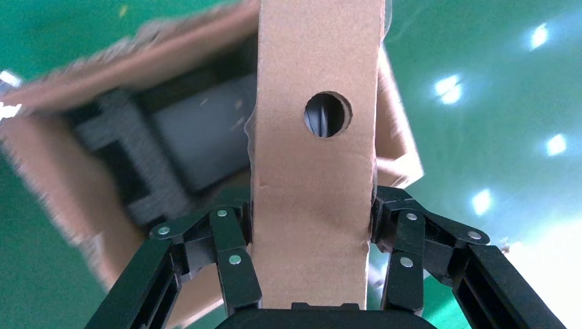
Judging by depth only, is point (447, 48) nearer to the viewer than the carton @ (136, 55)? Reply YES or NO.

NO.

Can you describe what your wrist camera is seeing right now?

A flat piece of cardboard with a round hole in it is between the two black gripper fingers. Behind it is an open cardboard box with dark grey and black material inside. They are above a shiny green surface that reflects several bright lights.

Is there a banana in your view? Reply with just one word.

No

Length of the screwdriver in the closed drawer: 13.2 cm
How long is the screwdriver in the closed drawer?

13.2 cm

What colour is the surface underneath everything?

The surface is green.

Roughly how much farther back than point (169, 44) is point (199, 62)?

16.5 cm.

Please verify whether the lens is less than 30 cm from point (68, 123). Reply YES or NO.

NO.

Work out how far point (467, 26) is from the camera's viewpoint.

64.4 cm.

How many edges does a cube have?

12 edges

